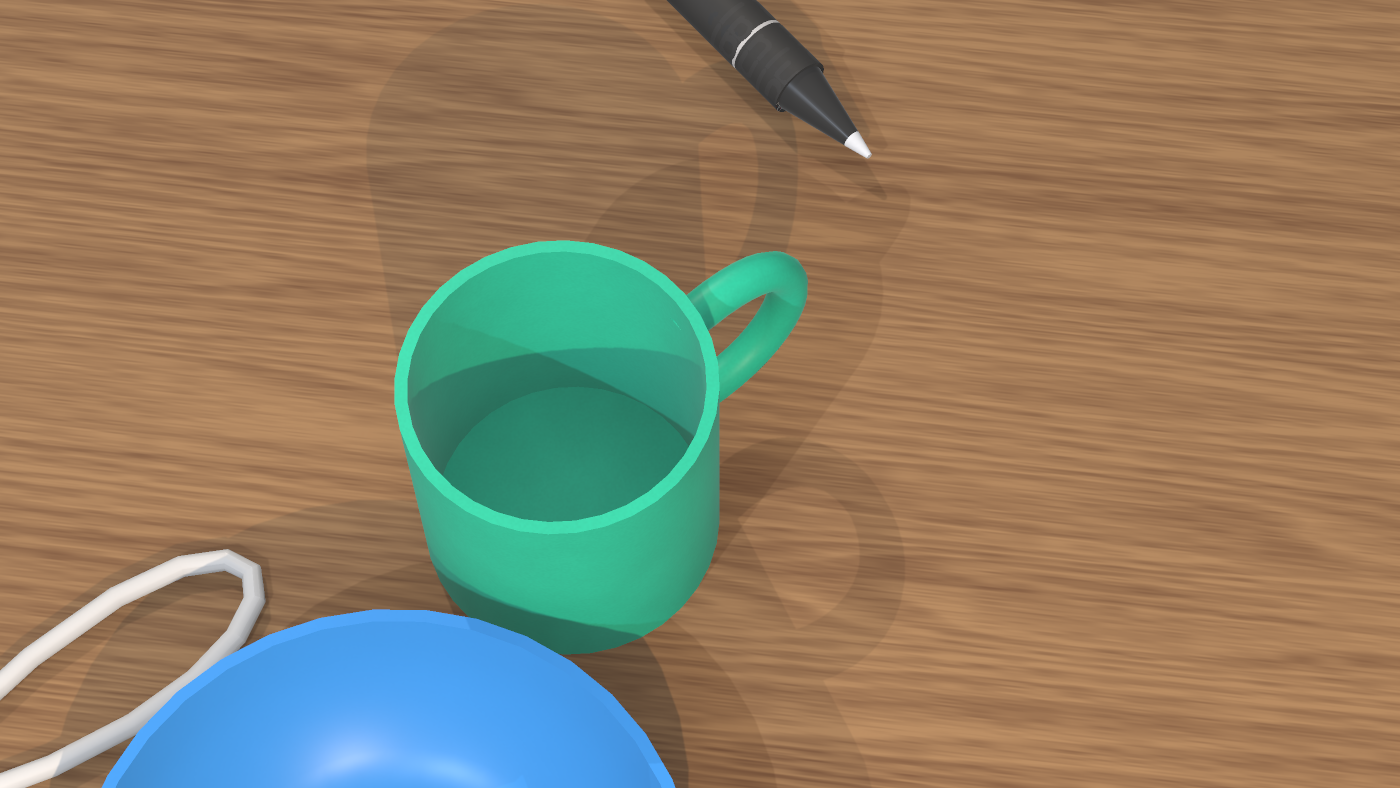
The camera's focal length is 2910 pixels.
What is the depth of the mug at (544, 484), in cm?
73.3
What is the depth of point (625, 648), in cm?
72.5
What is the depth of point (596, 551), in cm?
66.6
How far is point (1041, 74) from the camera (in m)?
0.795
